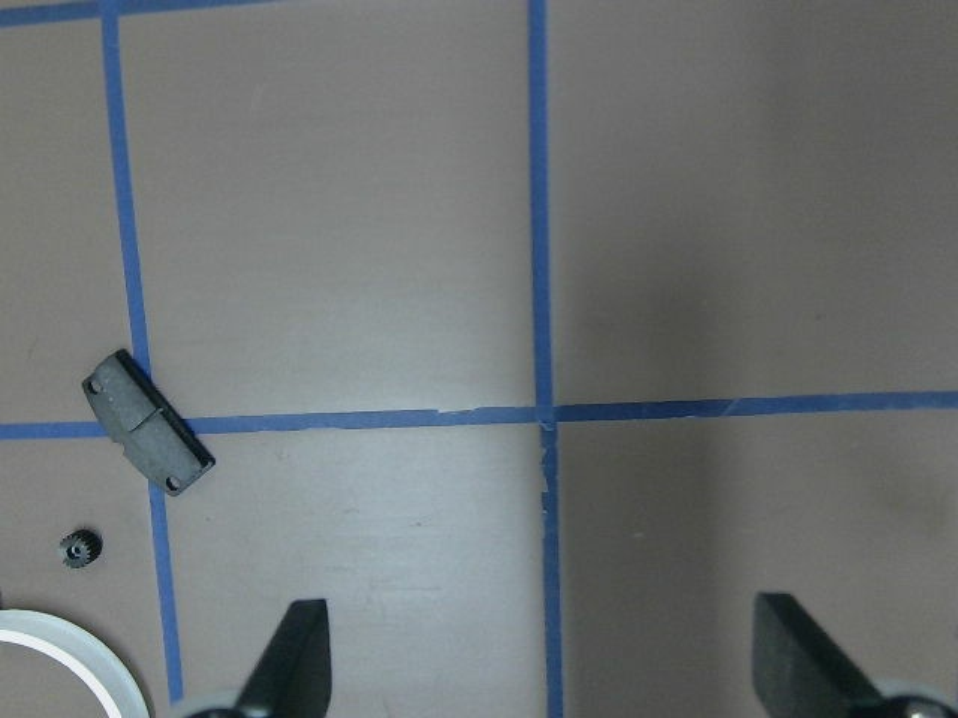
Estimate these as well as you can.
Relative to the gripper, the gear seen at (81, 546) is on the left.
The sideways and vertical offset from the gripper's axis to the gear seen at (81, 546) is 26.0cm left and 8.5cm down.
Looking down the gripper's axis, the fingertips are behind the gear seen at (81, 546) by 25.4cm.
